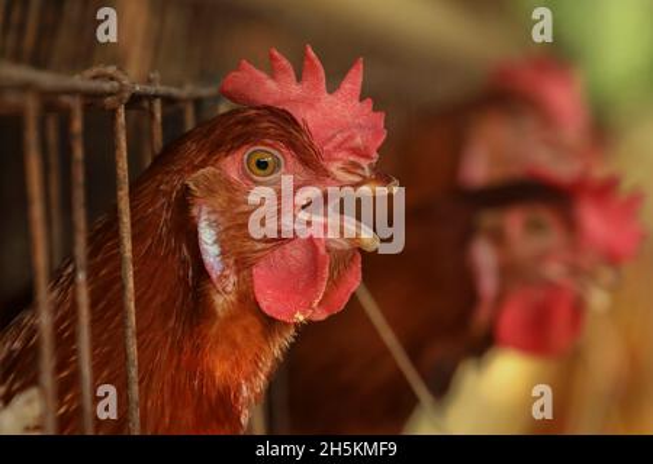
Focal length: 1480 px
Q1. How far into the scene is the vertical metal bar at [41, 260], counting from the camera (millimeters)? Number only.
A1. 544

